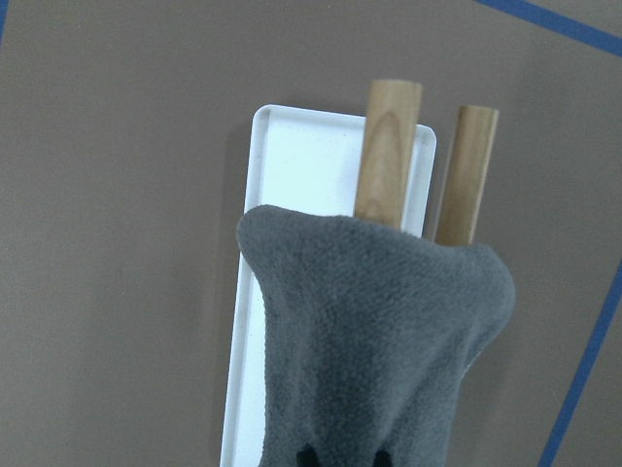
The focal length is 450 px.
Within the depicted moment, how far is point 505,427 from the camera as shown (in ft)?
1.013

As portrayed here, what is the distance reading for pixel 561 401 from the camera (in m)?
0.310

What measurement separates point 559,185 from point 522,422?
6.39 inches

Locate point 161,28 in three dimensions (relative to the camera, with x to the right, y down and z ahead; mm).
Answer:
(-81, -112, 244)

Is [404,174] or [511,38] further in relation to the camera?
[511,38]

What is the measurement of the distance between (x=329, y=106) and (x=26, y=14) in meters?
0.168

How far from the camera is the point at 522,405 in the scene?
1.007 feet

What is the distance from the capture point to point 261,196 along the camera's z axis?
26.3 cm

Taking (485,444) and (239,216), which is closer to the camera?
(239,216)

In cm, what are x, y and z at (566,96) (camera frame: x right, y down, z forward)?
(15.4, -8.4, 27.2)

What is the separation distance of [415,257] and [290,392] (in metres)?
0.055

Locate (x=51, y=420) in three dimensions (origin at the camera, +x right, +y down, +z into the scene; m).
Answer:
(-0.160, 0.113, 0.276)

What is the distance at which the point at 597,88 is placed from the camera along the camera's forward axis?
27.3 cm

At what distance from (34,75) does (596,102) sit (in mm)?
324

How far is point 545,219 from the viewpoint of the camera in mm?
285

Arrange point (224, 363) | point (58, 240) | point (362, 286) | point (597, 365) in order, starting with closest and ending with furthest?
point (362, 286) → point (58, 240) → point (224, 363) → point (597, 365)

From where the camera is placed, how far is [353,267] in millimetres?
118

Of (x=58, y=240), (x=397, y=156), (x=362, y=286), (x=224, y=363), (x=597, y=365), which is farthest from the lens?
(x=597, y=365)

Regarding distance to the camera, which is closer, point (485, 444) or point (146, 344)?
point (146, 344)

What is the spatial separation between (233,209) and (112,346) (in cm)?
11.1

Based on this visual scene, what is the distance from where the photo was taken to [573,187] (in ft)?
0.929

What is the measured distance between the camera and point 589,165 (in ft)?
0.923

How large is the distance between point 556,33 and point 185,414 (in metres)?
0.322
